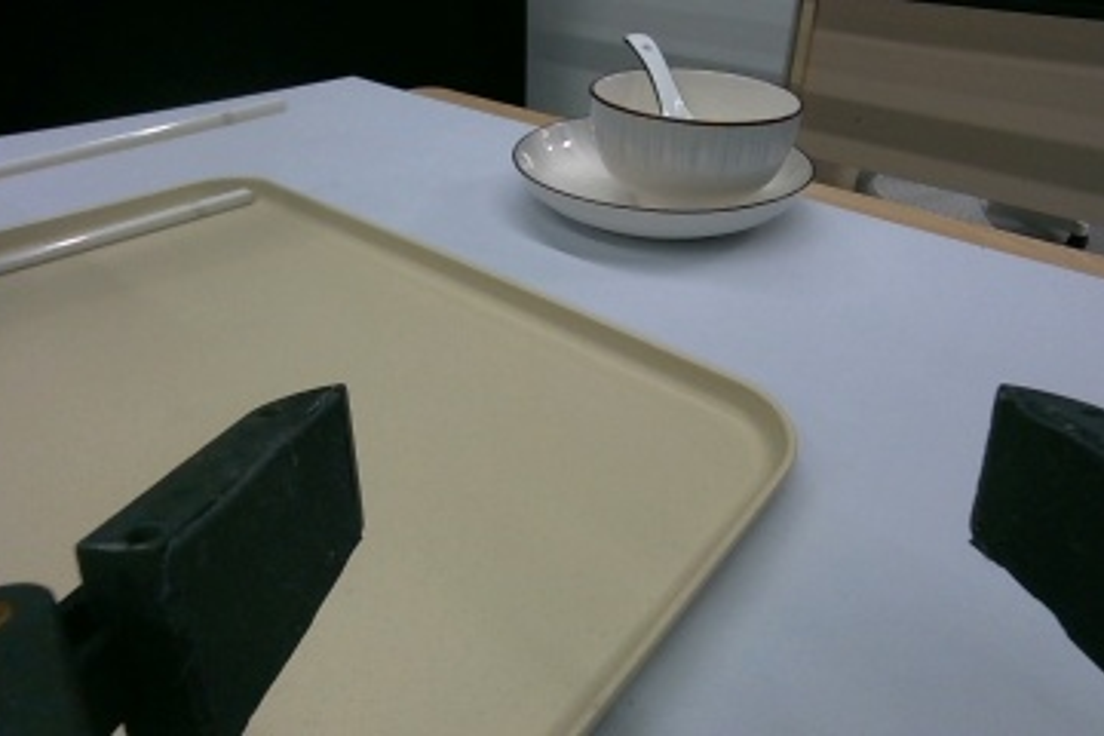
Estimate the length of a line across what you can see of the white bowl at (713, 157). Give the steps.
Real size ≈ 10.4 cm
Edge pixels: (592, 125), (793, 143)
Apparent size = √((793 - 592)² + (143 - 125)²) = 202 px
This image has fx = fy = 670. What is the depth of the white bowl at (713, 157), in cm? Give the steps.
Depth = focal length · real size / apparent size = 670 · 10.4 / 202 = 34.5 cm
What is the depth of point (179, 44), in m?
1.072
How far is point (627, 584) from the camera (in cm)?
18.3
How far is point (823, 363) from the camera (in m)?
0.277
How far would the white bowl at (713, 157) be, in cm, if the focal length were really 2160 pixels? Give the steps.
Depth = focal length · real size / apparent size = 2160 · 10.4 / 202 = 111.2 cm
